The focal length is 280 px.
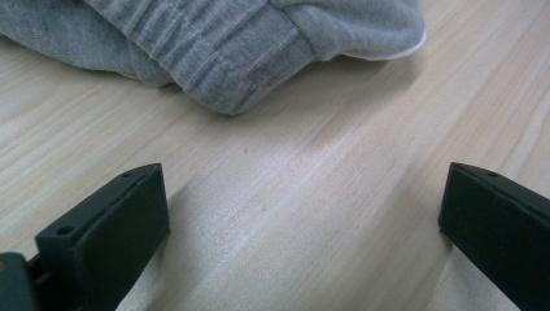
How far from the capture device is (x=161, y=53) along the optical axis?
0.102 metres

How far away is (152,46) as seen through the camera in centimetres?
10.2

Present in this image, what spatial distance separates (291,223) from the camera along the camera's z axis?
9.8 cm

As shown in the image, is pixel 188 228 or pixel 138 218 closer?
pixel 138 218

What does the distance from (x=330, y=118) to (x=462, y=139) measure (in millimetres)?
54

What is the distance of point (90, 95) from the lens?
12.2 cm

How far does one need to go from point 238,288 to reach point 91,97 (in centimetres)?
10.1

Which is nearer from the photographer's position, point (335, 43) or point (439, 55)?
point (335, 43)

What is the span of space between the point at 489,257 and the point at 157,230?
0.286ft

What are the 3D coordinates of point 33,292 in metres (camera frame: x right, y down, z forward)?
(-0.039, 0.022, 0.045)

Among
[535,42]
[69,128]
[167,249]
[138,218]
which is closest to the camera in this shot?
[138,218]

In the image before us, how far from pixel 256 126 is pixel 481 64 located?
0.111 metres

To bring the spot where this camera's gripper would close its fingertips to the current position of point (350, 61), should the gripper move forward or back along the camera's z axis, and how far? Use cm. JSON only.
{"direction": "forward", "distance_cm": 1.9}

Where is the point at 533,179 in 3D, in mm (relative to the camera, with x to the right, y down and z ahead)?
(99, 9, 106)

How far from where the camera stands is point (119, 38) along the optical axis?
11.6cm

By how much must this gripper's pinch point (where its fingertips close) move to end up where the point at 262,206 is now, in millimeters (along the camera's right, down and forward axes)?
(-15, 12, -12)

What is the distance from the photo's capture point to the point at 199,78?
10.2 centimetres

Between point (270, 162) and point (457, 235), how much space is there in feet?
0.210

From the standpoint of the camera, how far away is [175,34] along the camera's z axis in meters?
0.098

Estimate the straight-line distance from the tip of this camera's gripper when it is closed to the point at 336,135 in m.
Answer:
0.021

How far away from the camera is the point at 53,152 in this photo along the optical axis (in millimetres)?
110

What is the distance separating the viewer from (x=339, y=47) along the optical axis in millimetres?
103

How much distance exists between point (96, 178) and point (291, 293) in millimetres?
82

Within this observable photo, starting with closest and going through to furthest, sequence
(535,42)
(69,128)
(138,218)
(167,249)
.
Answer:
(138,218) → (167,249) → (69,128) → (535,42)

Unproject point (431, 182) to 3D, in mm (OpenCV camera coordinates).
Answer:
(59, 10, 105)

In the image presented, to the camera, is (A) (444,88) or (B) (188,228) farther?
(A) (444,88)

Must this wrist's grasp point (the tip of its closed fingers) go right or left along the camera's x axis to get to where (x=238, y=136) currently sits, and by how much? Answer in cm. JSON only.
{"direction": "left", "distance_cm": 2.5}
